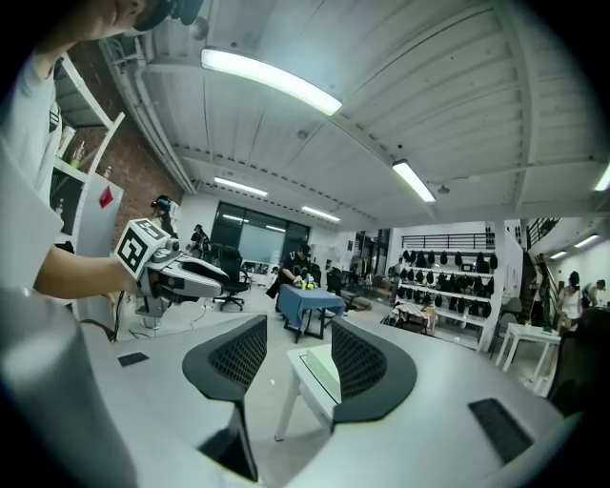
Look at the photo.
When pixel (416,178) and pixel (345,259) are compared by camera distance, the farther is pixel (345,259).
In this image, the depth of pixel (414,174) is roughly 1.50 m.
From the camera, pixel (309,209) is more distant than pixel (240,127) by 2.00 m.
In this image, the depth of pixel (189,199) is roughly 3.71 m.
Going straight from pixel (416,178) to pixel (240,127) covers 2.56 m.
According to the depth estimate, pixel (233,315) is 2.23 m from the camera.
